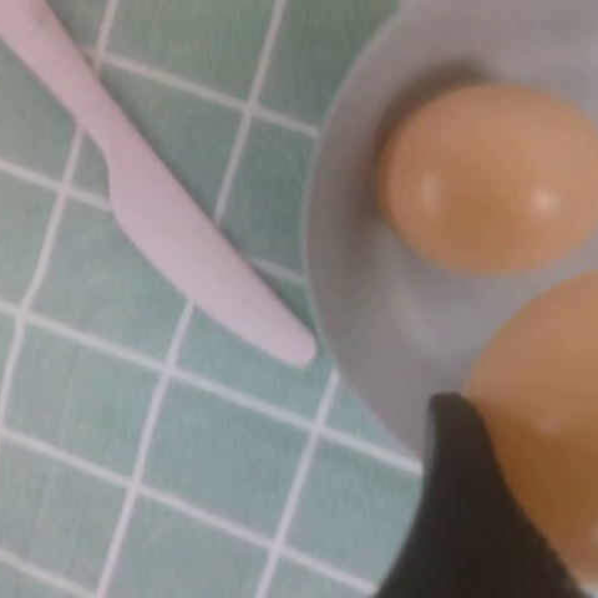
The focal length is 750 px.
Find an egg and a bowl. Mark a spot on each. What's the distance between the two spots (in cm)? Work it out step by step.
Egg: at (496, 175), depth ≈ 16.6 cm
Bowl: at (408, 324), depth ≈ 20.3 cm
Gap in the image plane ≈ 3.7 cm
Depth gap = 20.3 - 16.6 = 3.7 cm
Straight-line distance = √(gap in the image plane² + depth gap²) = √(3.7² + 3.7²) = 5.2 cm
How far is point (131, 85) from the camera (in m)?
0.22
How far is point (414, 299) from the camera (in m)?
0.20
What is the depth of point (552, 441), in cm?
10.8
